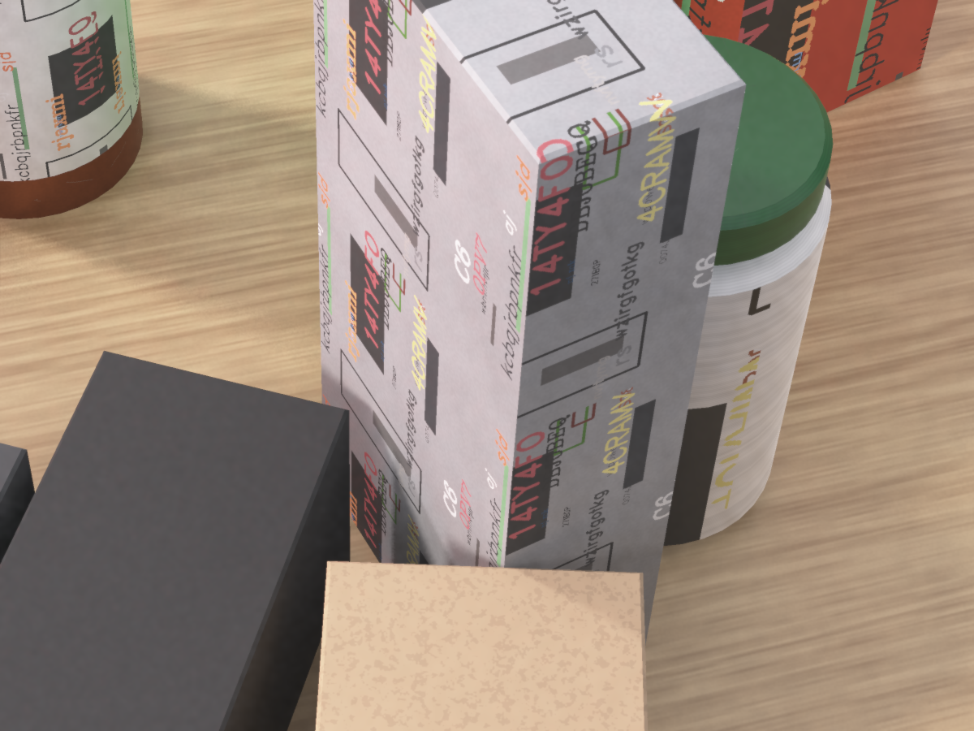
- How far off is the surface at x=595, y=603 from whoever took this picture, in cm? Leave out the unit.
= 47.5
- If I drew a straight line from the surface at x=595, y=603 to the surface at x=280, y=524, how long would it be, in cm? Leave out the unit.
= 7.1
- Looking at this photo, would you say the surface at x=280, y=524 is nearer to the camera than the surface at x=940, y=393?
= Yes
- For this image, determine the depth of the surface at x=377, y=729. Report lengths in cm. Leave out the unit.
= 45.5
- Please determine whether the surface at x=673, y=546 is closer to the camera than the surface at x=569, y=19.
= No
